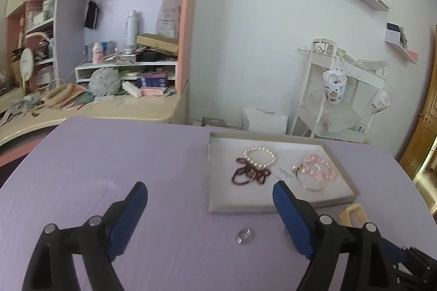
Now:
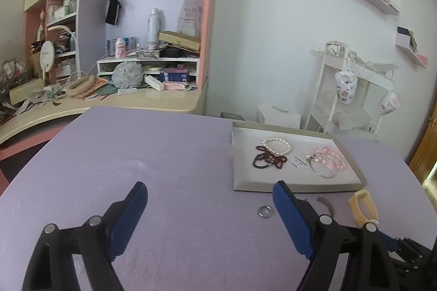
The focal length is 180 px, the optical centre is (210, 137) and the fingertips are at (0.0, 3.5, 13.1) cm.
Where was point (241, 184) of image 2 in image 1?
[216, 207]
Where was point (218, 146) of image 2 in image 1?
[194, 161]
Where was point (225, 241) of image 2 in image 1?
[199, 271]
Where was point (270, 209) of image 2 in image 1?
[250, 233]
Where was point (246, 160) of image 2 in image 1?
[224, 176]
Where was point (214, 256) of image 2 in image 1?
[188, 287]
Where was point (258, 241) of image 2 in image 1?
[236, 270]
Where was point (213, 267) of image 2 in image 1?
out of view
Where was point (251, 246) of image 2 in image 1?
[228, 276]
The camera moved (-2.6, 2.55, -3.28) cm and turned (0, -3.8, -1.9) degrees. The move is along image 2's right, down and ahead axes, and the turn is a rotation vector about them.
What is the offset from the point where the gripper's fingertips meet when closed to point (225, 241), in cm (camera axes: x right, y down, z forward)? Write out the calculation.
Same point in image 1: (199, 271)
Lens distortion: too large to triangulate
Depth ≈ 20.3 cm
Right of the camera ≈ 1.9 cm
Down from the camera ≈ 13.5 cm
From the fingertips = (right, down, depth) - fingertips = (1.9, 13.5, 20.3) - (0.0, 3.5, 13.1) = (1.9, 10.0, 7.2) cm
Between the fingers? no
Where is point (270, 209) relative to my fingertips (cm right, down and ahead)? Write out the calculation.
Same point in image 1: (250, 233)
Lens distortion: too large to triangulate
Depth ≈ 24.7 cm
Right of the camera ≈ 9.2 cm
Down from the camera ≈ 11.0 cm
From the fingertips = (right, down, depth) - fingertips = (9.2, 11.0, 24.7) - (0.0, 3.5, 13.1) = (9.2, 7.5, 11.6) cm
Between the fingers? no
